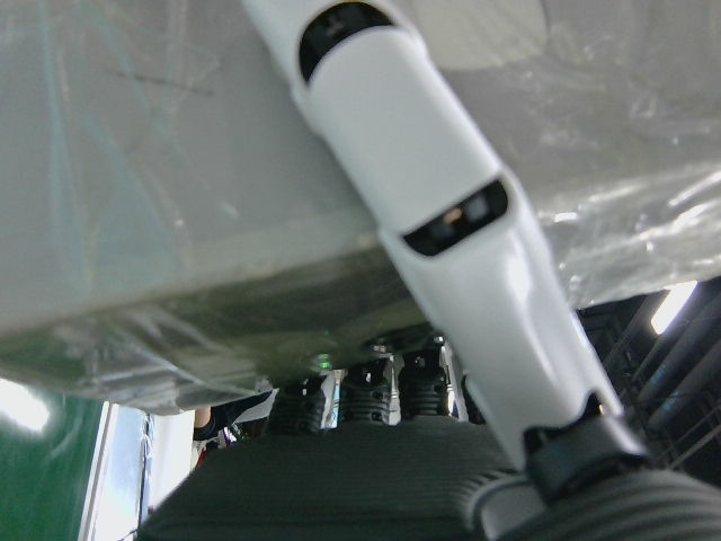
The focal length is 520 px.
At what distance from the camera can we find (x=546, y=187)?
79 millimetres

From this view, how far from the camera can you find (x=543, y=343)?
0.067 meters

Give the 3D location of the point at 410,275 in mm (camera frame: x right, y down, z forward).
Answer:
(7, 0, 72)

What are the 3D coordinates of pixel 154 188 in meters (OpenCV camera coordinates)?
(-0.035, -0.014, 0.087)

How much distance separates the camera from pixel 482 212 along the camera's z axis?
2.70 inches

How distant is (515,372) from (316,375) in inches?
4.01

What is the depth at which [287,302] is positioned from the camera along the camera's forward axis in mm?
95

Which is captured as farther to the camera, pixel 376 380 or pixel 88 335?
pixel 376 380

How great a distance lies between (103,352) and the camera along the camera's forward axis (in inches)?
3.94

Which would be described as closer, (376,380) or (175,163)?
(175,163)

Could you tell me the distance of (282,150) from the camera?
86 millimetres

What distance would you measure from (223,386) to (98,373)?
40mm

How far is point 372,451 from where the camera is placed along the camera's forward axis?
0.286ft

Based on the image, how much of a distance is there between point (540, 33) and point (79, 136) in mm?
81

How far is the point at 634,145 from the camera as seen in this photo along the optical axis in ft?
0.263

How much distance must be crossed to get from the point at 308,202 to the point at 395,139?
0.068 ft

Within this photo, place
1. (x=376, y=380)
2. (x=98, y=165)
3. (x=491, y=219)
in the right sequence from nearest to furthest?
1. (x=491, y=219)
2. (x=98, y=165)
3. (x=376, y=380)

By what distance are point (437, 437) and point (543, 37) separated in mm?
70

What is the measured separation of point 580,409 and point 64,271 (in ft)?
0.265

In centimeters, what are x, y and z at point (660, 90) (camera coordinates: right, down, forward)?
(4.8, -3.0, 8.4)

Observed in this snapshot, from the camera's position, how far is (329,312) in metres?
0.105

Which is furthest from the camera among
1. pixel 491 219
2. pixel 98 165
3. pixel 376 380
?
pixel 376 380

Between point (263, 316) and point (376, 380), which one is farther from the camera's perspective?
point (376, 380)
